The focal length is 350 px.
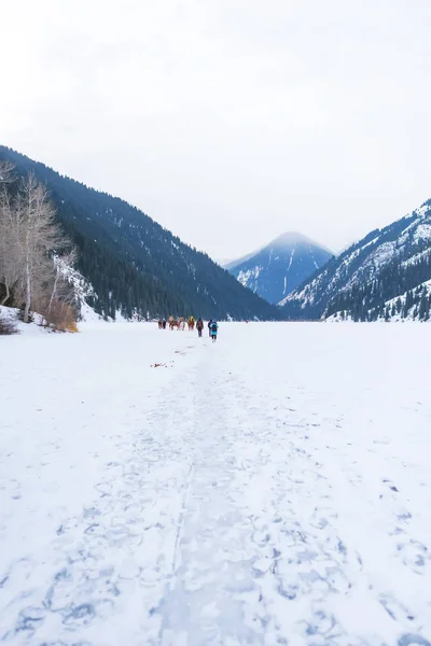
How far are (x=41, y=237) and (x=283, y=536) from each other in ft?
110

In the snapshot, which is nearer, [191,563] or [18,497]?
[191,563]

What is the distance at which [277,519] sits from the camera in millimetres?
3562

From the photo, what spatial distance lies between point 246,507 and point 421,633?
1.81 meters

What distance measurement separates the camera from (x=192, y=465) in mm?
4836

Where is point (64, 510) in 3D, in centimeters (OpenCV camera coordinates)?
(-163, 203, 373)

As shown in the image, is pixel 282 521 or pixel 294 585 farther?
pixel 282 521

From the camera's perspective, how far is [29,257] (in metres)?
30.2

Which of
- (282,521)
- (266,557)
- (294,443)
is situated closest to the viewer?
(266,557)

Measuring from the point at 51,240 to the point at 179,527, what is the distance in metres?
34.0

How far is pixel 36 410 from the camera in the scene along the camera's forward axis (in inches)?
293

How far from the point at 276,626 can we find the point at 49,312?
119 ft

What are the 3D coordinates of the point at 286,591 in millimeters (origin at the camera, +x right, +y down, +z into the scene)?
(533, 2030, 2611)

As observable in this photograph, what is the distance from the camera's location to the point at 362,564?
9.51 feet

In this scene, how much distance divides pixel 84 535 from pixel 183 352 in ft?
52.9

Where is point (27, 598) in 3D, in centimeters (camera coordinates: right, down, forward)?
(-138, 203, 255)

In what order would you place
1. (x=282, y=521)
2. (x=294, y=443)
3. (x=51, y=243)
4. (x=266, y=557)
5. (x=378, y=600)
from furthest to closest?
(x=51, y=243)
(x=294, y=443)
(x=282, y=521)
(x=266, y=557)
(x=378, y=600)

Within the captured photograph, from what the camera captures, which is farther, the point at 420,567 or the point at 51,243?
the point at 51,243

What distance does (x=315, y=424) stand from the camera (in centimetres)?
670

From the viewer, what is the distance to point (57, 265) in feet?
130

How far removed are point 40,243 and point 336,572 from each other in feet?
116

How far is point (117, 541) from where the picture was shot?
10.5ft

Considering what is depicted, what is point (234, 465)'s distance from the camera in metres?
4.86
